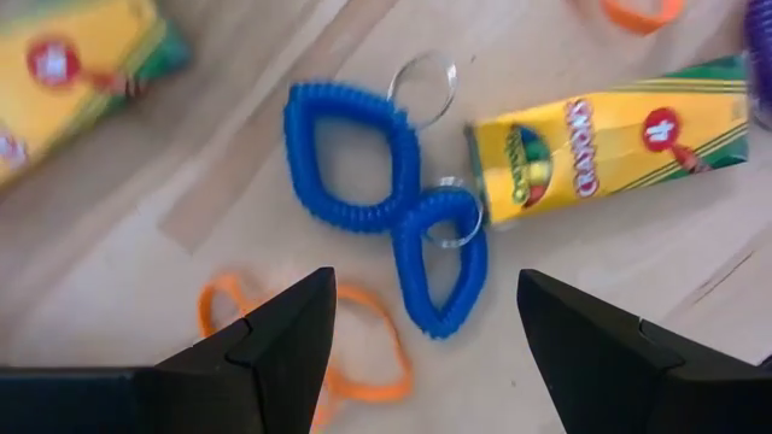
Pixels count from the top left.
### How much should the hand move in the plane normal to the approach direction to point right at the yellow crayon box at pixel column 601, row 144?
right 6.7 cm, up 3.3 cm

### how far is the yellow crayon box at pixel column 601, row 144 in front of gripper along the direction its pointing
4.6 cm

